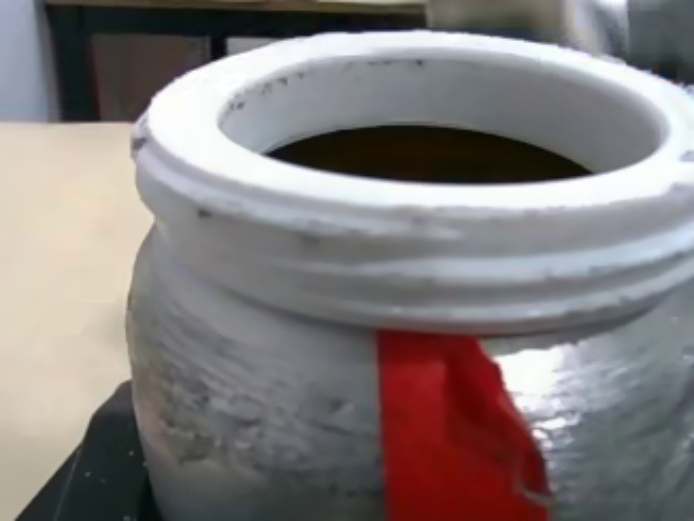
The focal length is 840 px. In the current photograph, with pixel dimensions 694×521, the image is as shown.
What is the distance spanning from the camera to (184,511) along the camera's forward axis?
0.198ft

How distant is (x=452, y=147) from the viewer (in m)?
0.076

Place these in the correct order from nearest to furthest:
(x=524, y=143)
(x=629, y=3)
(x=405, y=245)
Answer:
(x=405, y=245), (x=524, y=143), (x=629, y=3)

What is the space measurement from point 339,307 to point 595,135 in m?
0.030

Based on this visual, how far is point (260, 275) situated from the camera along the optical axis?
2.10 inches

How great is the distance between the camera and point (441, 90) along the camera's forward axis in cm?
7.4

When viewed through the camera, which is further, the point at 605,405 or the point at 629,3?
the point at 629,3

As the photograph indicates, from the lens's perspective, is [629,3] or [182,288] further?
[629,3]

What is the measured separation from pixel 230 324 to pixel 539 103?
34mm

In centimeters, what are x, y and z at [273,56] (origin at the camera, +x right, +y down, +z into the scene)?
(-0.6, -1.7, 7.1)

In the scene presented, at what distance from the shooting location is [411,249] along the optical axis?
0.168 feet

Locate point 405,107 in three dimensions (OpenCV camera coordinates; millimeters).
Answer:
(5, -13, 75)

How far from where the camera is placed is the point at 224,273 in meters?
0.055

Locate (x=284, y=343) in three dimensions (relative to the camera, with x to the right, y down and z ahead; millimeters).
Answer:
(-4, 5, 54)

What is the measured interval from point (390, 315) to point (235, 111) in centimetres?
2.3

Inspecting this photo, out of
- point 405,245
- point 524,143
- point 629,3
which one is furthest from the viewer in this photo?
point 629,3

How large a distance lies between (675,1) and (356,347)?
0.859 feet

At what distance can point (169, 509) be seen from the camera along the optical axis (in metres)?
0.062

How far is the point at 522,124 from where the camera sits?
7.4 cm

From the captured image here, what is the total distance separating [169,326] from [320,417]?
0.042ft

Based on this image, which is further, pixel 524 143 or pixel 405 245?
pixel 524 143

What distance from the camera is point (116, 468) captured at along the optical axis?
0.068 meters
